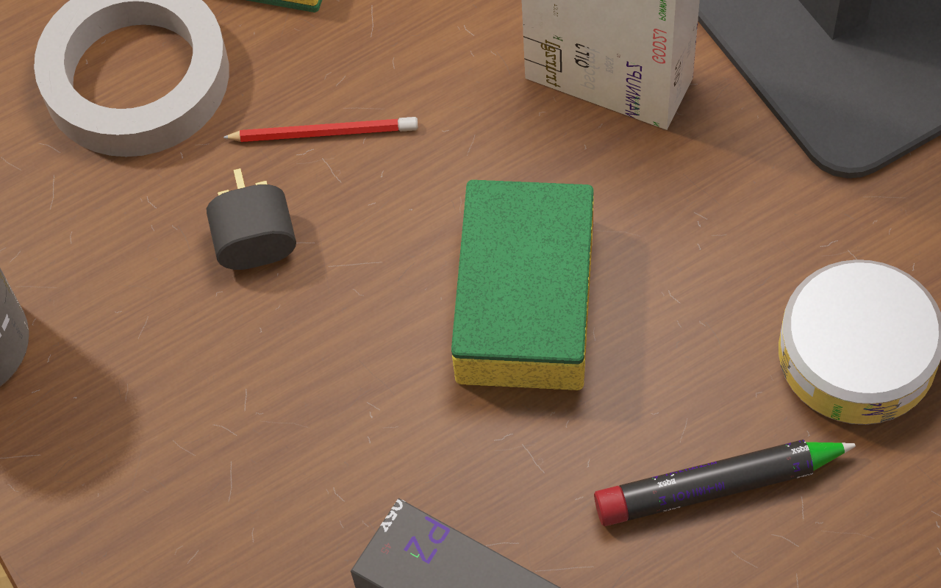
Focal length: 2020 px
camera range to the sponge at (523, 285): 108.2 cm
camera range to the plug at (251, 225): 111.4 cm
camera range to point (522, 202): 110.6 cm
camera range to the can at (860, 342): 106.2 cm
